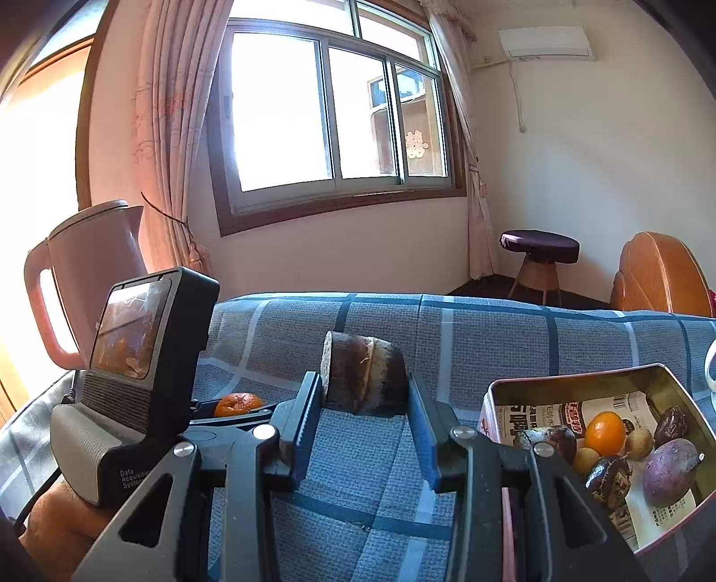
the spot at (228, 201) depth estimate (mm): 905
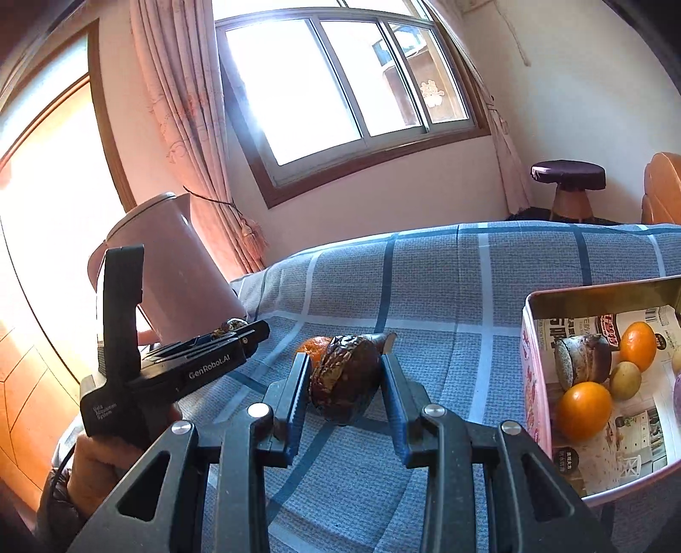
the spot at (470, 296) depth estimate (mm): 225
